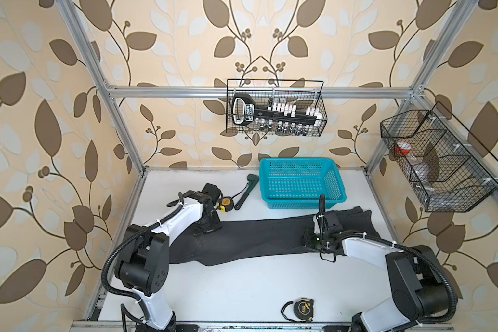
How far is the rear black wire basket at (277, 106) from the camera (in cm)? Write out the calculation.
True size: about 21.4 cm
Edges: (277, 79), (277, 134)
Size in the image = 134 - 79 = 55 px
Focal length: about 240 px
Depth = focal length * true size / size in the image = 240 * 21.4 / 55 = 93.4 cm
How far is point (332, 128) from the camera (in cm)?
107.4
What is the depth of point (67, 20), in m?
0.743
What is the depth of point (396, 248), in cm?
52.7
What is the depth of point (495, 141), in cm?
65.0
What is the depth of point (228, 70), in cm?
88.6
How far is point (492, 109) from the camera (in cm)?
65.9
